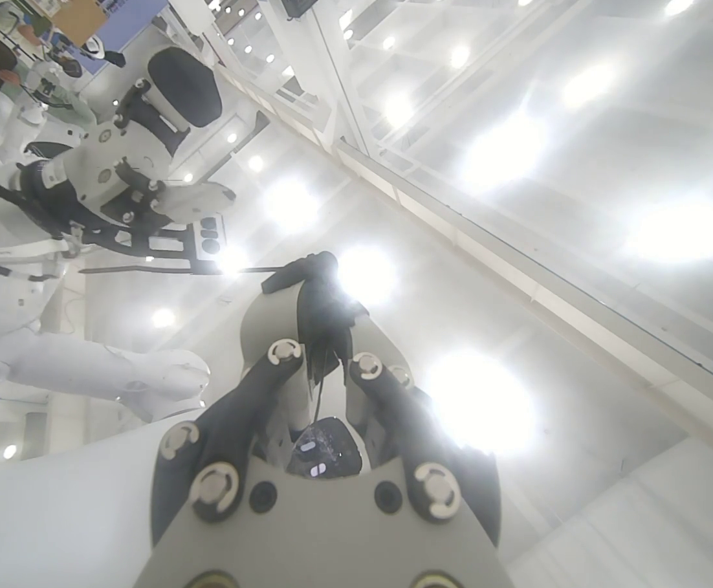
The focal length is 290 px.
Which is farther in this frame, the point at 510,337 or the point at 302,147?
the point at 302,147

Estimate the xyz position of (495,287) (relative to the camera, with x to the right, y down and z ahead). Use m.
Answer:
(2.192, -0.107, 4.835)

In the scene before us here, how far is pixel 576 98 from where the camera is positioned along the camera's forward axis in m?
4.27

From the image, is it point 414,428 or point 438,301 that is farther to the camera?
point 438,301

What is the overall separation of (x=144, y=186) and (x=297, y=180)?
241.16 inches

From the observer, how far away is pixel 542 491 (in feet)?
13.81

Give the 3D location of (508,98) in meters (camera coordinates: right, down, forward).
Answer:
(2.313, -3.030, 4.675)

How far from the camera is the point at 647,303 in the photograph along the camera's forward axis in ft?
12.93

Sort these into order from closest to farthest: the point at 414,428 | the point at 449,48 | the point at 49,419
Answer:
the point at 414,428 → the point at 49,419 → the point at 449,48

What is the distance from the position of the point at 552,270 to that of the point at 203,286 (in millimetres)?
5664

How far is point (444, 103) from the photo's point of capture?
513.6 centimetres

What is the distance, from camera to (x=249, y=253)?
18.035 feet

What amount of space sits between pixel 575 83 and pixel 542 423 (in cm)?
479.3

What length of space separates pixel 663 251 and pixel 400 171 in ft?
12.35

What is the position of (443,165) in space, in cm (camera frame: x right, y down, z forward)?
(146.7, -221.9, 512.4)

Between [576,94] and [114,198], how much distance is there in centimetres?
584.6

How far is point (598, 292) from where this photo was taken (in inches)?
163.16

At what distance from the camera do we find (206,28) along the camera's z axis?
516.4cm

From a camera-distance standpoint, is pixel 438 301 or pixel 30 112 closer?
pixel 30 112

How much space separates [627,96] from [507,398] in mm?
4298

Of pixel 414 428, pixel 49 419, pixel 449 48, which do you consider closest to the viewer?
pixel 414 428

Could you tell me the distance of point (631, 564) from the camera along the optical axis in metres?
3.46

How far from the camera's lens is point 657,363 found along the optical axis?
379.7 cm
